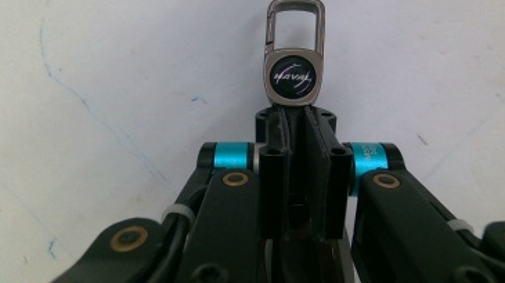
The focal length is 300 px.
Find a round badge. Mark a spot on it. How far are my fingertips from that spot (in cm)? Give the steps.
Where the fingertips would meet: pixel (291, 134), depth ≈ 11.2 cm
Round badge: pixel (294, 77), depth ≈ 8.8 cm
Forward = object depth - fingertip depth = 8.8 - 11.2 = -2.4 cm
Right of the fingertips ≈ -0.2 cm
Down from the fingertips ≈ -1.8 cm
Total distance = √(forward² + right² + down²) = √((-2.4)² + (-0.2)² + (-1.8)²) = 3.0 cm
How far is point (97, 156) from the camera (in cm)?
13.2
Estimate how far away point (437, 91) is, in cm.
12.5
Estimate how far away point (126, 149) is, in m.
0.13
